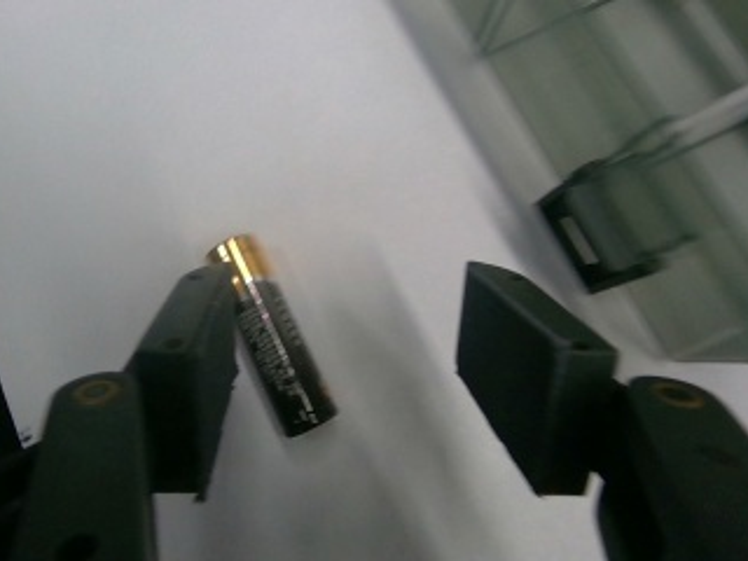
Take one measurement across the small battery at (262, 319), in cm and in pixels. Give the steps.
Physical size ~ 4.8 cm
Edges: (227, 242), (312, 427)
Apparent size = sqrt((312 - 227)**2 + (427 - 242)**2) = 204 px
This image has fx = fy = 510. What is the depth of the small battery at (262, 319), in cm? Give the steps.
Depth = focal length * physical size / apparent size = 510 * 4.8 / 204 = 12.0 cm
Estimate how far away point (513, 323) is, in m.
0.08
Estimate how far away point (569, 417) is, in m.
0.07
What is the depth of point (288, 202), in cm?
13.9
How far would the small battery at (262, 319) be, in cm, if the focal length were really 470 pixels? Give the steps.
Depth = focal length * physical size / apparent size = 470 * 4.8 / 204 = 11.1 cm
